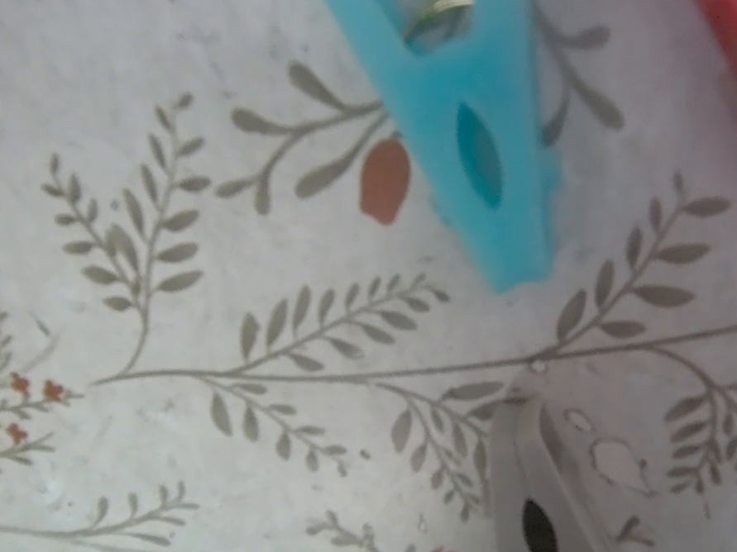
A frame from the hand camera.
Compared with pixel [497, 2], pixel [255, 259] is farther from the lens by three centimetres.
Measured point to point, the blue clothespin seen at [466, 100] and pixel [233, 140] are four centimetres apart.
Pixel [255, 259] lies at a distance from pixel [51, 93] of about four centimetres.
The range from the camera to pixel [233, 140] is nine centimetres.
In camera coordinates, the blue clothespin seen at [466, 100] has a depth of six centimetres.
